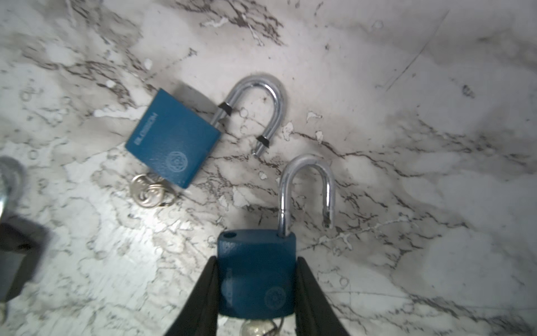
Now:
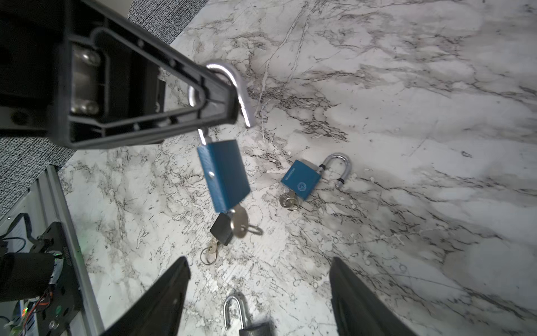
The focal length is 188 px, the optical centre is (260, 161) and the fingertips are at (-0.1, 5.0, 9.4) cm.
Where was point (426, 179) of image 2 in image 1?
[403, 136]
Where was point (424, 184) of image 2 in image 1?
[398, 146]
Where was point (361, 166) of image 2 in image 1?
[303, 107]
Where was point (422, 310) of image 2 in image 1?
[357, 330]
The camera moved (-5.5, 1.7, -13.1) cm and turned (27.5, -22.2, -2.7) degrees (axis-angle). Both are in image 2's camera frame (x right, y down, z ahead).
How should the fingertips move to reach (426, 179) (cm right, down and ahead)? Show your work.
In image 1: (403, 136)
Lens distortion: small
Corrected for the turn = (403, 136) rotated by (-27.5, 22.2, 2.7) degrees = (603, 258)
Shift in x = 603 - 426 = 177 px
Pixels from centre = 603 - 260 = 343 px
Depth = (focal length * move right - pixels from centre * move ahead) / shift = (188 * (-5.5) - 343 * (-13.1)) / 177 = (-1034 - (-4493.3)) / 177 = 3459.3 / 177 = 19.5 cm
Right of the camera ~ 17.3 cm
Down from the camera ~ 1.7 cm
Offset = (right, down, depth) - fingertips = (17.3, 1.7, 19.5) - (-0.1, 5.0, 9.4) = (17.4, -3.3, 10.1) cm
Would closing now pinch that exact spot? no
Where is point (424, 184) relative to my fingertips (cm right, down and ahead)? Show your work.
In image 1: (398, 146)
Lens distortion: small
Corrected for the turn = (398, 146) rotated by (-27.5, 22.2, 2.7) degrees = (600, 277)
Shift in x = 600 - 424 = 176 px
Pixels from centre = 600 - 260 = 340 px
Depth = (focal length * move right - pixels from centre * move ahead) / shift = (188 * (-5.5) - 340 * (-13.1)) / 176 = (-1034 - (-4454)) / 176 = 3420 / 176 = 19.4 cm
Right of the camera ~ 17.0 cm
Down from the camera ~ 2.2 cm
Offset = (right, down, depth) - fingertips = (17.0, 2.2, 19.4) - (-0.1, 5.0, 9.4) = (17.1, -2.8, 10.0) cm
Would closing now pinch that exact spot? no
